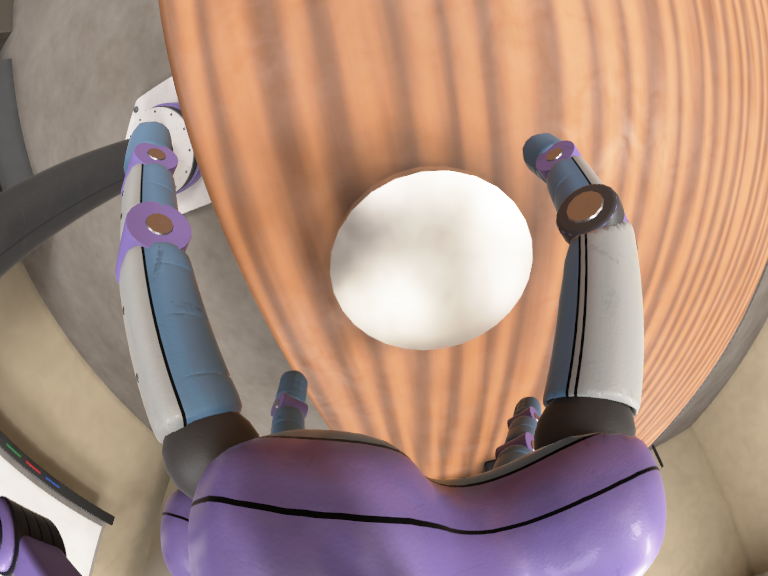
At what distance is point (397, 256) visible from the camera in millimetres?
209

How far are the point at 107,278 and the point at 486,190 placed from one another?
6.035 ft

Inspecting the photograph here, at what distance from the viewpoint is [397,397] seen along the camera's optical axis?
359mm

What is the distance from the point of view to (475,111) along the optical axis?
0.183 metres

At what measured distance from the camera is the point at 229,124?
0.182 m

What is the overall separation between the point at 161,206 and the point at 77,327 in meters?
2.539

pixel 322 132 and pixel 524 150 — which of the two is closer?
pixel 524 150

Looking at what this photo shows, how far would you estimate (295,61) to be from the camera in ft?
0.526

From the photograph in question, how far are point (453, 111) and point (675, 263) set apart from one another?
13.49 inches

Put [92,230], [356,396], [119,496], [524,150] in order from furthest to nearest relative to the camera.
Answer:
1. [119,496]
2. [92,230]
3. [356,396]
4. [524,150]

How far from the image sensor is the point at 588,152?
19.4 cm

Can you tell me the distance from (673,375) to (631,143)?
0.545 m

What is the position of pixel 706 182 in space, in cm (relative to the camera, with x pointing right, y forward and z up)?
(38.3, 19.0, 12.5)

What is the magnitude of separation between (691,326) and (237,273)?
4.669 ft

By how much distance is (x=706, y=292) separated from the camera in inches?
11.10

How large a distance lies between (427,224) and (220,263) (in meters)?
1.172

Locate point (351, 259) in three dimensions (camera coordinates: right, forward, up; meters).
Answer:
(-0.023, 0.212, 0.020)

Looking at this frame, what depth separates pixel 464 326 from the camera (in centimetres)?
24.7

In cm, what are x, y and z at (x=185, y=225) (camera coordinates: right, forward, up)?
(-5.9, 7.4, 1.9)

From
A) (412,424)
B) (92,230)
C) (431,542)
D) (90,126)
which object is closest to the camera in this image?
(431,542)

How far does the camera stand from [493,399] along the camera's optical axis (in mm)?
372

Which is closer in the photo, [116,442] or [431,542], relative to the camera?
[431,542]
